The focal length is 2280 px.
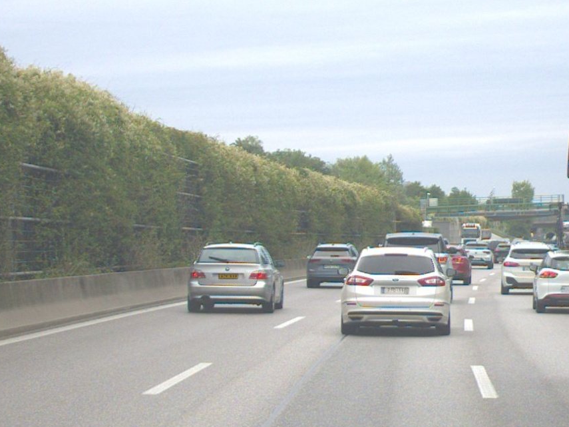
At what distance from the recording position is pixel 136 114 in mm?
52338

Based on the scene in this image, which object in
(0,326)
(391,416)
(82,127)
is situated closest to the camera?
(391,416)

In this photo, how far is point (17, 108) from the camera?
37928mm

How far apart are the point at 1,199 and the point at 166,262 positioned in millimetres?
18105

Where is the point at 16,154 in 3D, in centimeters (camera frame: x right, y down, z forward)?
(-458, -100, 3946)

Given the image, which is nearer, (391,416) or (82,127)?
(391,416)

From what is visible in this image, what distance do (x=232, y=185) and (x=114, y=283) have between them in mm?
25256

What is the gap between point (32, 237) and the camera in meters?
40.5

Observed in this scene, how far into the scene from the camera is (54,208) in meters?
43.6

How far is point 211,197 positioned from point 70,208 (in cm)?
2360

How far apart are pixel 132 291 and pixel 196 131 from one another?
18419mm

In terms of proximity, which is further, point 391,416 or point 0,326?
point 0,326

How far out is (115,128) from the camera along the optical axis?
48.2 m

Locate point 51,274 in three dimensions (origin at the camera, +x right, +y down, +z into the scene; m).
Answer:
(-4.45, 1.17, 43.97)

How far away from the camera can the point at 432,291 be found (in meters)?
36.0

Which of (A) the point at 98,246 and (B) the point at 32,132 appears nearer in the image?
(B) the point at 32,132

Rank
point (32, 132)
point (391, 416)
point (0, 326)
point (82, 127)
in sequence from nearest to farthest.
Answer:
point (391, 416), point (0, 326), point (32, 132), point (82, 127)

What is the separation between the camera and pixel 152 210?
5427 cm

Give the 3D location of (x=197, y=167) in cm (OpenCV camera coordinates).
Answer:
(-243, -127, 6406)

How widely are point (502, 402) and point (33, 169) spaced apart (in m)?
19.0

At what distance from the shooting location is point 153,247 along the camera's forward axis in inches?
2178

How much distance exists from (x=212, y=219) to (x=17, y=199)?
28776mm

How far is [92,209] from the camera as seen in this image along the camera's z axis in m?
46.8
